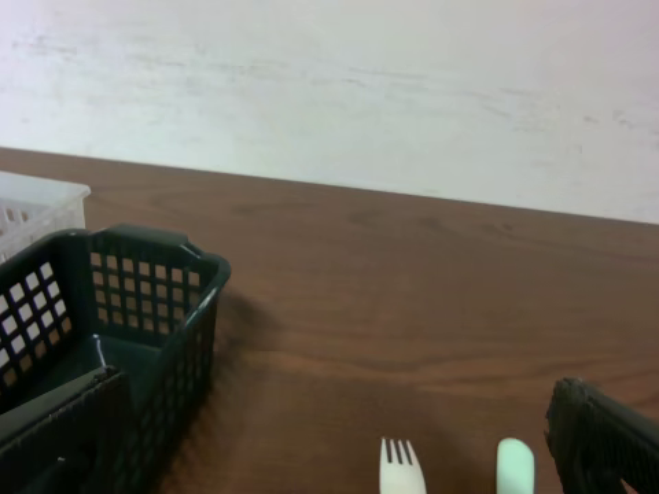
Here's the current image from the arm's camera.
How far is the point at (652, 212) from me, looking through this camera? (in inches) The range from the camera to the point at (652, 212) is 23.4 inches.
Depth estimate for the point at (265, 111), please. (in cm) The z-distance from the camera to the point at (265, 111) is 55.8 centimetres.
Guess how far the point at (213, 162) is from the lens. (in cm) From the lens, the point at (213, 162) is about 60.5 centimetres away.
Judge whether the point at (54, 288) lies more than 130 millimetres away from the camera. yep
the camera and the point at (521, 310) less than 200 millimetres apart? nope
